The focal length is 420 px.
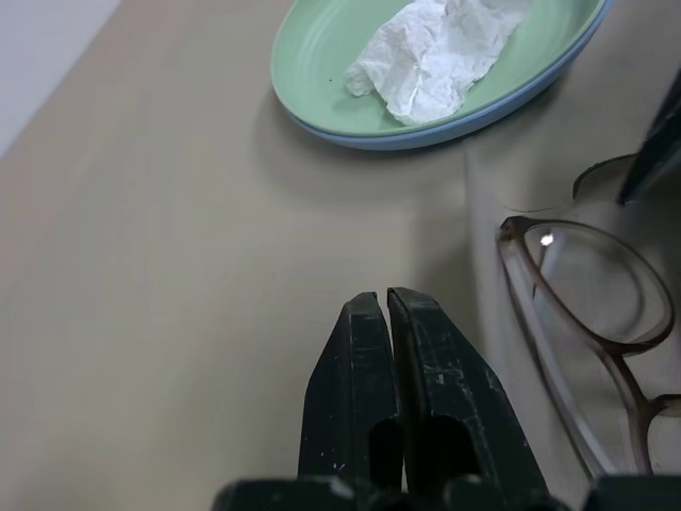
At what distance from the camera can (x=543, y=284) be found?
150 millimetres

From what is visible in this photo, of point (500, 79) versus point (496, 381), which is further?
point (500, 79)

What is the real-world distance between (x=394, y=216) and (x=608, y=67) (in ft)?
0.392

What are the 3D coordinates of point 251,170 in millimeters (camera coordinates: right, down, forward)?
(-56, -54, 262)

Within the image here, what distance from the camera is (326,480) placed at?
0.173ft

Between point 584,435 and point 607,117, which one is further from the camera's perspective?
point 607,117

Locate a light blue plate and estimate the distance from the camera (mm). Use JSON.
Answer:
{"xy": [508, 104], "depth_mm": 182}

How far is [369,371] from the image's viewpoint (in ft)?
0.224

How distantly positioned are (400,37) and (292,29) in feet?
0.297

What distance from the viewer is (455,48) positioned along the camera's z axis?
0.218m

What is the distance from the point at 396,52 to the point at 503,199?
0.329ft

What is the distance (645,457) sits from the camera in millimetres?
127

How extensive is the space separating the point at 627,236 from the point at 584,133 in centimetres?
5.4

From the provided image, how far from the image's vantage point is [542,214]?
0.172m

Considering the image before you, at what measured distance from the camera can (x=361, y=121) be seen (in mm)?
232

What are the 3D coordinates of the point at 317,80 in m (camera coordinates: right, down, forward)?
(-0.014, -0.111, 0.260)

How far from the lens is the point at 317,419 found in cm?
6.3
